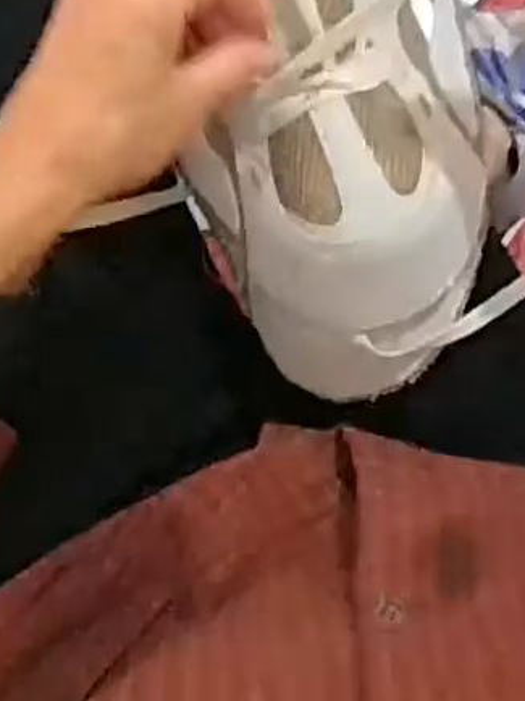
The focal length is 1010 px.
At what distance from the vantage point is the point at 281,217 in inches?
15.94

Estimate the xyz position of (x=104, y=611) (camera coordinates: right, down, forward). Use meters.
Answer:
(-0.065, 0.106, 0.416)

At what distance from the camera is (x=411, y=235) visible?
0.394m

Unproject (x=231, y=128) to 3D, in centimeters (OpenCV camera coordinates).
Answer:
(-1.3, -9.4, 42.4)

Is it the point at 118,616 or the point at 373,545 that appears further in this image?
the point at 118,616

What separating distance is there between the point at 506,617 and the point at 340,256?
0.140 metres

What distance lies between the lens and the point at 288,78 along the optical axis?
1.311 feet

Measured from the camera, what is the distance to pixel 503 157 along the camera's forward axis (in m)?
0.716

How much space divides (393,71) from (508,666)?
23.0cm

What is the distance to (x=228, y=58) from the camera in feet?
1.189

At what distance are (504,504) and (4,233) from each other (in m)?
0.209

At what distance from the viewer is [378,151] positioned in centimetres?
39.3

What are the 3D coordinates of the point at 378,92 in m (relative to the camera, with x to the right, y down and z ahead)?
(0.047, -0.103, 0.403)

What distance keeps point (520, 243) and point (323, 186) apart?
425 millimetres

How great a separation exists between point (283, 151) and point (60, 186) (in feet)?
0.378

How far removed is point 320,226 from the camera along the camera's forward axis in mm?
392

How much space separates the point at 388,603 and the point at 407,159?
0.169 m

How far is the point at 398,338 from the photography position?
0.412 m

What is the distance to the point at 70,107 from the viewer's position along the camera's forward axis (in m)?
0.318
